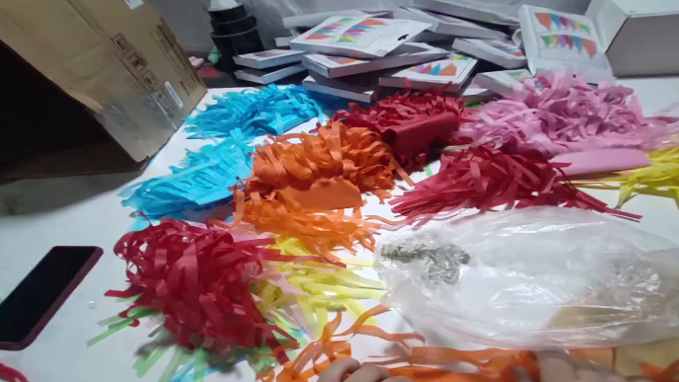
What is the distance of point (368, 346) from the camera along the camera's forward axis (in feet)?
0.915

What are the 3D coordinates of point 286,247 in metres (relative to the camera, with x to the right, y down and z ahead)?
(-0.061, 0.088, 0.356)

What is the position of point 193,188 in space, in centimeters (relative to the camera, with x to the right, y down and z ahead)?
(-21.1, -0.1, 46.9)

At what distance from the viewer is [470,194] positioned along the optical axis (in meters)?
0.413

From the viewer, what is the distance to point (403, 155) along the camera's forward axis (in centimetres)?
46.3

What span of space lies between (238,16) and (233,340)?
993 millimetres

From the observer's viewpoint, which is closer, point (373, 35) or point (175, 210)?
point (175, 210)

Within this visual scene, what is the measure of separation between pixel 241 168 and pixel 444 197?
310 mm

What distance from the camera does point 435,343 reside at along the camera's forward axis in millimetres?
269

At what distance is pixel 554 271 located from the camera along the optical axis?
31.6 cm

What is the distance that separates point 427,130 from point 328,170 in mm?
165

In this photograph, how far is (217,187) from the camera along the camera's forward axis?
472 mm

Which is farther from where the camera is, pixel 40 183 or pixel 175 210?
pixel 40 183

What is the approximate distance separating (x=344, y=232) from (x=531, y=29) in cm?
61.8

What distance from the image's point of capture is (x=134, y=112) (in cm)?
59.7

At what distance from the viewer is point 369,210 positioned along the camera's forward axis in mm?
436

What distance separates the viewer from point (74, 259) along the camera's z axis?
42.6 cm

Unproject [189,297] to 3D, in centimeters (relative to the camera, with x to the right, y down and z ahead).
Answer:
(-13.6, 12.9, 27.3)

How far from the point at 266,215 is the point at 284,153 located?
0.462ft

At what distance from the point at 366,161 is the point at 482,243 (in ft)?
0.715
